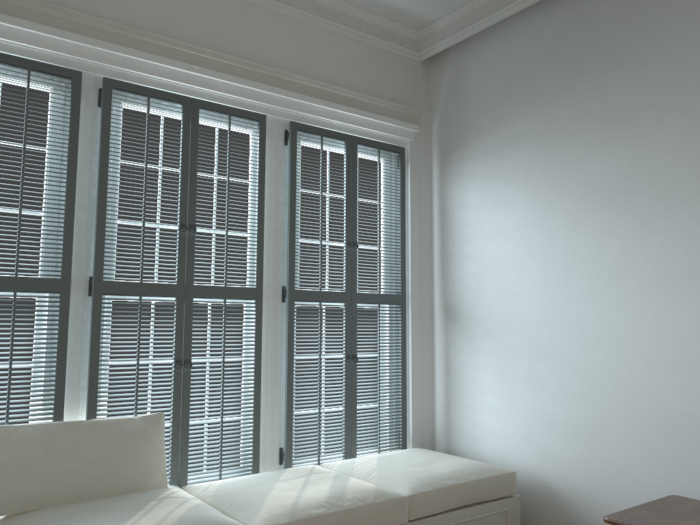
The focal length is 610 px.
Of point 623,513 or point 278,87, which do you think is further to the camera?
point 278,87

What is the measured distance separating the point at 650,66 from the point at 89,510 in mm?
3164

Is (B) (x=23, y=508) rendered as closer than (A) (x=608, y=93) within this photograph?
Yes

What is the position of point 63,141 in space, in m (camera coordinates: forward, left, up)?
(2.80, 1.33, 0.56)

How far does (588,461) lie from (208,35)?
294cm

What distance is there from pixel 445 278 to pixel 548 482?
1.35 metres

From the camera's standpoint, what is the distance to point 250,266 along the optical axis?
323 cm

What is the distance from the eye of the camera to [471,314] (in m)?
3.72

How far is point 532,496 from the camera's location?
3.27m

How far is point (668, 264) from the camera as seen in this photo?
277 centimetres

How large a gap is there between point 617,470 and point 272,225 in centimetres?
215

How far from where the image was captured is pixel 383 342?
3.72 meters

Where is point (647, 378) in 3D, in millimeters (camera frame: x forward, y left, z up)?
(2812, -1381, -537)

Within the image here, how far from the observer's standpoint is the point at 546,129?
3359 millimetres

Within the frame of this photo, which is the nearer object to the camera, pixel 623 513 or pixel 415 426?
pixel 623 513

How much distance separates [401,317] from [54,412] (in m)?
2.02

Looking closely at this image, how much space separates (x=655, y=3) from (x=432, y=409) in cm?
259

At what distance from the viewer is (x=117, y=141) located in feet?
9.63

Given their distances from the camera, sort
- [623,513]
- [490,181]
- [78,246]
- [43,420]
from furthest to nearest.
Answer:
[490,181] → [78,246] → [43,420] → [623,513]

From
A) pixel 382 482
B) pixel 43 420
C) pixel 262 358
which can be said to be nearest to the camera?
pixel 43 420

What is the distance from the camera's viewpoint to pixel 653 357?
110 inches

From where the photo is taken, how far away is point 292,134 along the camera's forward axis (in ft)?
11.3

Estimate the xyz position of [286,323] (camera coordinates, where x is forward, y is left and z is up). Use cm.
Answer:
(339, 36, -34)
